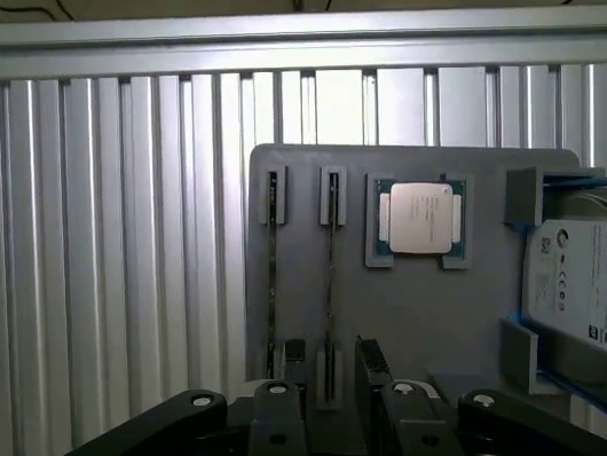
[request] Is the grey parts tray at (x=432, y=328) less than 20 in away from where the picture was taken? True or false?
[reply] true
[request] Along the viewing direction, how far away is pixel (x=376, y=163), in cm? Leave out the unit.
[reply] 28.3
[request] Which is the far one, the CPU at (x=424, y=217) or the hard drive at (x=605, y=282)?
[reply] CPU
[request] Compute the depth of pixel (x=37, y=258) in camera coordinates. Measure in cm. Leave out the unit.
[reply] 29.2
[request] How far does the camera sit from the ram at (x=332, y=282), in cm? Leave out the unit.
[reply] 28.5
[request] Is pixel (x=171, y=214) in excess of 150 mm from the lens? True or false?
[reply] true
